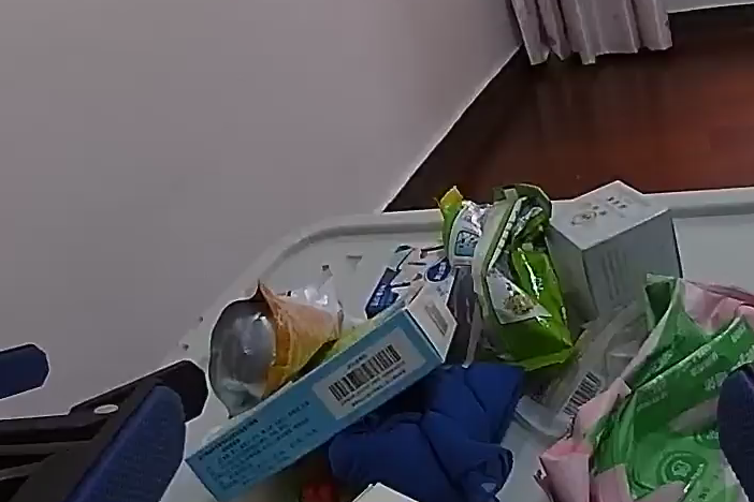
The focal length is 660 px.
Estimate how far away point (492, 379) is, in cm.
32.1
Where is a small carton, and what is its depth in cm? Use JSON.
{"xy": [400, 347], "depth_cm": 28.1}
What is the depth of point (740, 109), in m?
1.502
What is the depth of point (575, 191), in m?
1.364
